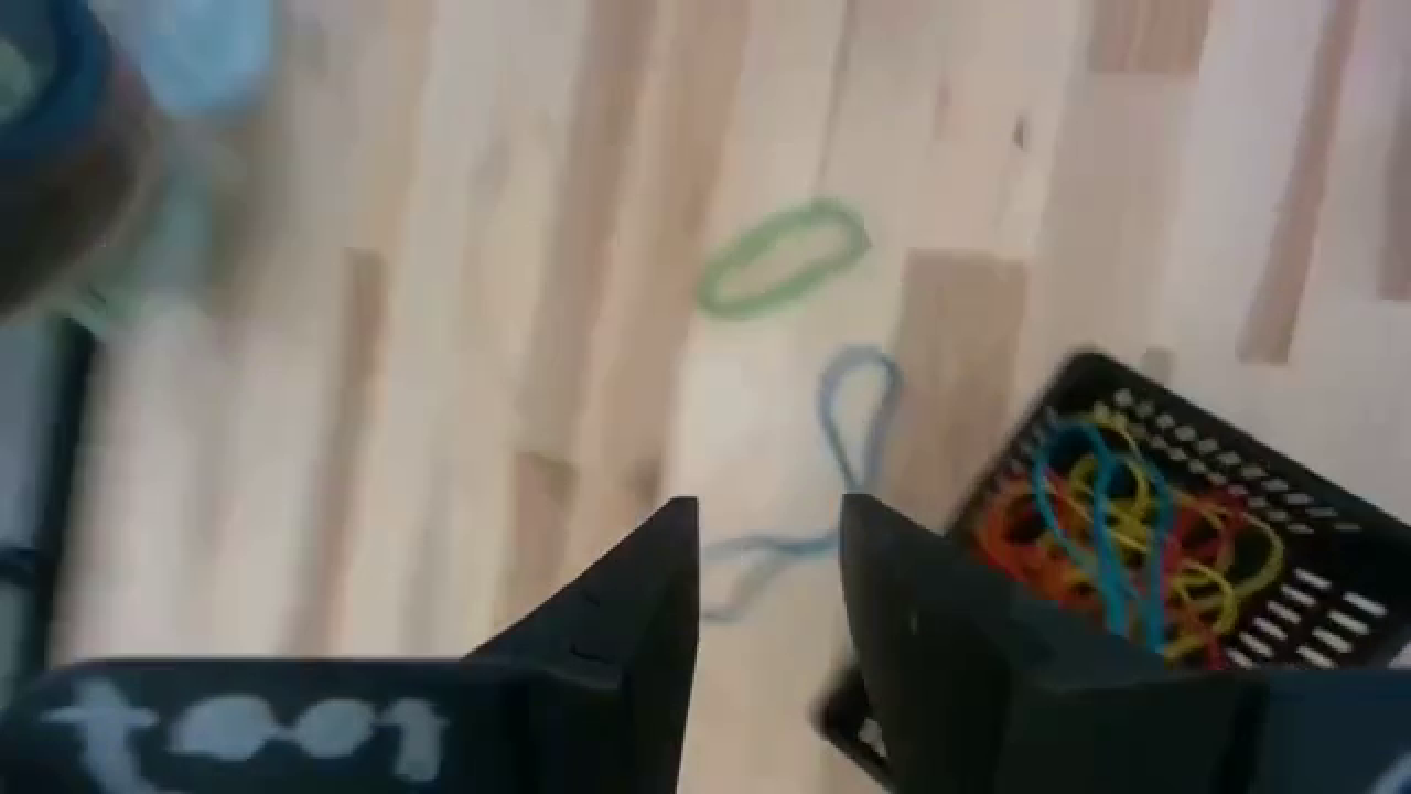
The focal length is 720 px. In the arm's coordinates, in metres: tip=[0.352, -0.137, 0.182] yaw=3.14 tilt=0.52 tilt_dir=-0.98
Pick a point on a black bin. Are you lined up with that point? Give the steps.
Black bin: pixel (1147, 530)
Going straight down, the gripper lands at: (878, 484)
Error right in the picture: about 0.092 m
Error up in the picture: about -0.015 m
Picture right, in the arm's axes = (cos(yaw), sin(yaw)) = (cos(3.14), sin(3.14)) = (-1.000, 0.002)
Picture up, in the arm's axes = (-sin(yaw), cos(yaw)) = (-0.002, -1.000)
Move = error right * picture right + error up * picture up = 0.092 * (-1.000, 0.002) + (-0.015) * (-0.002, -1.000) = (-0.092, 0.015) m
New position = tip + move = (0.352, -0.137) + (-0.092, 0.015) = (0.260, -0.122) m
Length of the move = sqrt((-0.092)^2 + 0.015^2) = 0.093 m
Lined up (within 0.02 m)? 0.093 >= 0.02, so no
